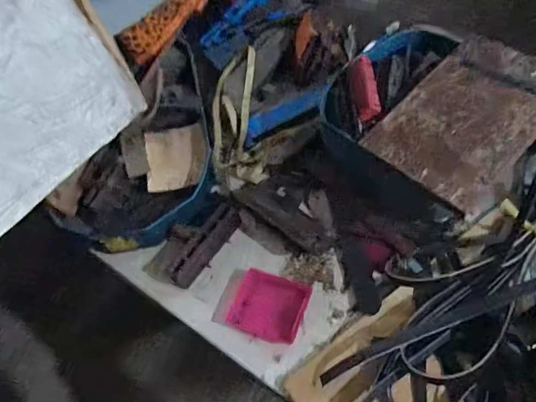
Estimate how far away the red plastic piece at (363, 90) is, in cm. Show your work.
Opposite edges: (357, 58), (371, 121)
True size ≈ 9.9 cm
Size in pixels = √((371 − 357)² + (121 − 58)²) = 65 px
Focal length ≈ 420 px
Distance from the camera = focal length × true size / size in pixels = 420 × 9.9 / 65 = 64.0 cm
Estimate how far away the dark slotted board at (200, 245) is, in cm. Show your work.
Opposite edges: (235, 206), (173, 282)
True size ≈ 16.0 cm
Size in pixels = √((235 − 173)² + (282 − 206)²) = 98 px
Distance from the camera = focal length × true size / size in pixels = 420 × 16.0 / 98 = 68.6 cm
